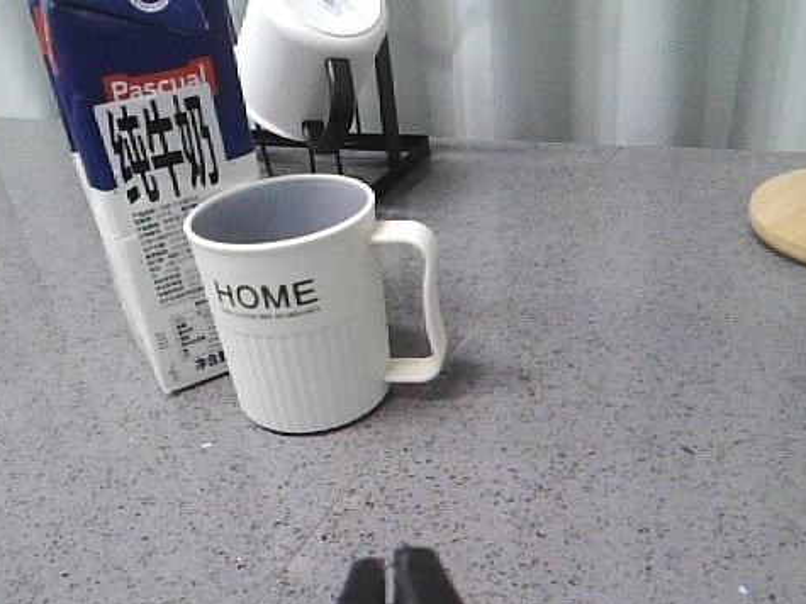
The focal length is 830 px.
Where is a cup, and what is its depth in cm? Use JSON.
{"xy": [296, 306], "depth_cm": 33.6}
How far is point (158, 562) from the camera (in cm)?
32.1
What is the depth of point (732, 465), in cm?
32.5
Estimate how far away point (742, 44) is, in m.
0.60
